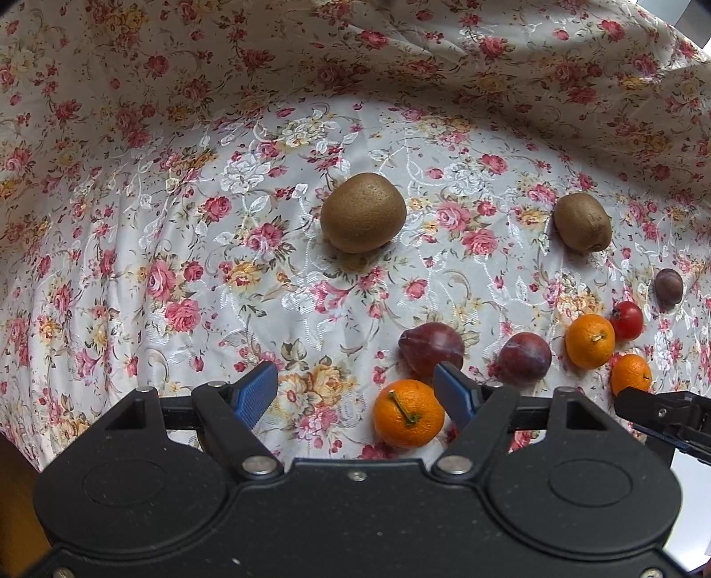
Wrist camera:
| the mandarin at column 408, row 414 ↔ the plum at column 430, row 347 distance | 0.042 metres |
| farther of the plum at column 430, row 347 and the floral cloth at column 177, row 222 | the floral cloth |
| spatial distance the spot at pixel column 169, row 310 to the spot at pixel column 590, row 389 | 0.330 metres |
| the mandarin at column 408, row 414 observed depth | 0.176 metres |
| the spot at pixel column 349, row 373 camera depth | 0.210 metres |
